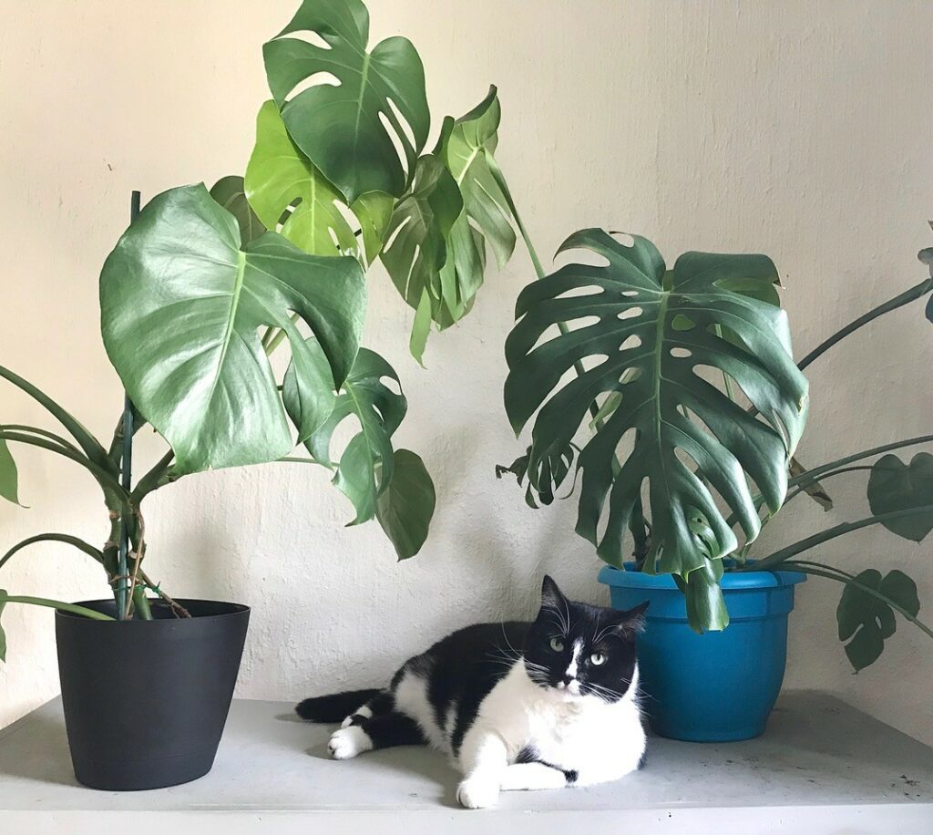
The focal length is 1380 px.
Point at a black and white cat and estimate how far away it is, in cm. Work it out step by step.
Position in the image: (511, 703)
Edge pixels: (302, 716), (637, 683)
Span in pixels = sqrt((637 - 302)^2 + (716 - 683)^2) = 337 px
Real span: about 40.7 cm
Distance = focal length * real span / span in pixels = 1380 * 40.7 / 337 = 166.7 cm
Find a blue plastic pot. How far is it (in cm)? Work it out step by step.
Position in the image: (712, 659)
Edge pixels: (662, 574), (758, 736)
Span in pixels = sqrt((758 - 662)^2 + (736 - 574)^2) = 188 px
Real span: about 23.4 cm
Distance = focal length * real span / span in pixels = 1380 * 23.4 / 188 = 171.8 cm
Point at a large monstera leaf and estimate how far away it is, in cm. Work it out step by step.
Position in the image: (661, 400)
Edge pixels: (599, 230), (726, 622)
Span in pixels = sqrt((726 - 599)^2 + (622 - 230)^2) = 412 px
Real span: about 43.7 cm
Distance = focal length * real span / span in pixels = 1380 * 43.7 / 412 = 146.4 cm
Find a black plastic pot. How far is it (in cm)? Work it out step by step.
Position in the image: (148, 691)
Edge pixels: (77, 779), (221, 603)
Span in pixels = sqrt((221 - 77)^2 + (779 - 603)^2) = 227 px
Real span: about 25.1 cm
Distance = focal length * real span / span in pixels = 1380 * 25.1 / 227 = 152.6 cm
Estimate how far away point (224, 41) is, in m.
2.009
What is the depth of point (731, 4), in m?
2.033
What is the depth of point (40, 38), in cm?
200.4
